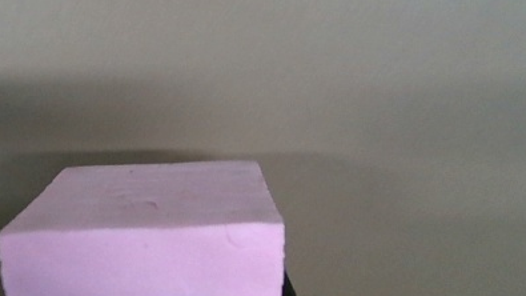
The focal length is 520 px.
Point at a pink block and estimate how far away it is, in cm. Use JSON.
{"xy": [143, 271], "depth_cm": 10.5}
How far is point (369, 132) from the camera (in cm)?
21.9
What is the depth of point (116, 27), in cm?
21.7
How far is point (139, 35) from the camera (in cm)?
21.7
